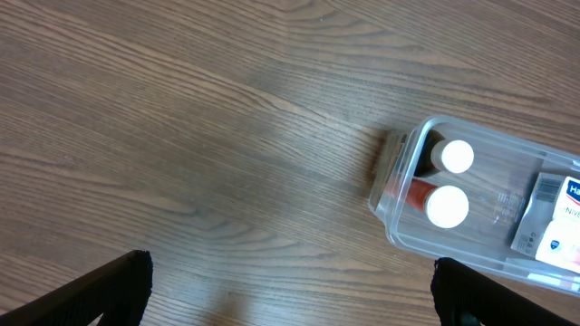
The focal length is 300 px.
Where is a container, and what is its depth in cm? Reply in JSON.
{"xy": [496, 182], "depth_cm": 38.6}
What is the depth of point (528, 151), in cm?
38.2
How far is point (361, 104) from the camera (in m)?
0.363
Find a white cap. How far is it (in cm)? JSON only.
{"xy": [448, 202], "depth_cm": 23.1}
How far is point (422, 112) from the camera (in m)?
0.370
